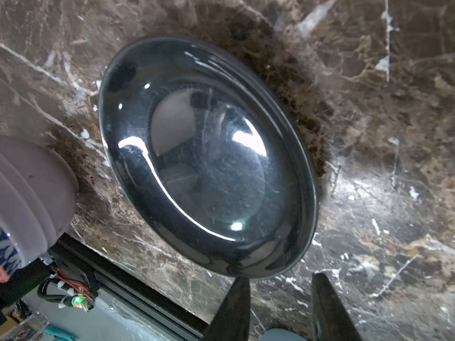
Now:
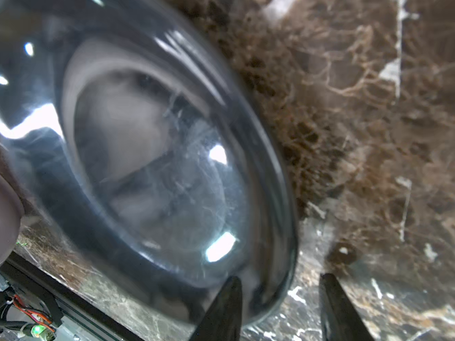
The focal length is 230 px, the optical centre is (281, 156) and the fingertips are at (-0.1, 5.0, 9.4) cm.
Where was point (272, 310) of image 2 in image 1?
[295, 261]
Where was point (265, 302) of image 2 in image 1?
[292, 255]
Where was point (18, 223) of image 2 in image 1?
[75, 199]
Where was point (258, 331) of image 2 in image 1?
[281, 278]
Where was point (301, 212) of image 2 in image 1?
[319, 170]
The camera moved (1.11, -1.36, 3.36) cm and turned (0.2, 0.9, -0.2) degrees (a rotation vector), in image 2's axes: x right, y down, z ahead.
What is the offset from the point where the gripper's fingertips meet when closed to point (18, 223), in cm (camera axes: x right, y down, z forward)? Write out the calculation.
Same point in image 1: (75, 199)
Lens distortion: small
With the camera's turn undone = (75, 199) rotated by (-0.2, -0.9, 0.2) degrees = (68, 200)
Shift in x = 68 - 18 = 50 px
Pixels from centre = 68 - 281 = -213 px
Depth = (focal length * move right - pixels from centre * move ahead) / shift = (230 * 1.11 - (-213) * 3.36) / 50 = (255.3 - (-715.68)) / 50 = 970.98 / 50 = 19.4 cm
Right of the camera ≈ -22.4 cm
Down from the camera ≈ 5.3 cm
From the fingertips = (right, down, depth) - fingertips = (-22.4, 5.3, 19.4) - (-0.1, 5.0, 9.4) = (-22.3, 0.3, 10.0) cm
If I closed now, would that point be between the fingertips? no
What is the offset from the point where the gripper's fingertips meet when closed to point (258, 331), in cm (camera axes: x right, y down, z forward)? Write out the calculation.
Same point in image 1: (281, 278)
Lens distortion: small
With the camera's turn undone = (281, 278) rotated by (-0.2, -0.9, 0.2) degrees = (277, 279)
Shift in y = 279 - 331 = -52 px
Pixels from centre = 279 - 156 = 123 px
Depth = (focal length * move down - pixels from centre * move ahead) / shift = (230 * (-1.36) - 123 * 3.36) / (-52) = (-312.8 - 413.28) / (-52) = -726.08 / (-52) = 14.0 cm
Right of the camera ≈ -1.5 cm
Down from the camera ≈ 10.0 cm
From the fingertips = (right, down, depth) - fingertips = (-1.5, 10.0, 14.0) - (-0.1, 5.0, 9.4) = (-1.4, 5.0, 4.6) cm
If I closed now, would that point be between the fingertips? no
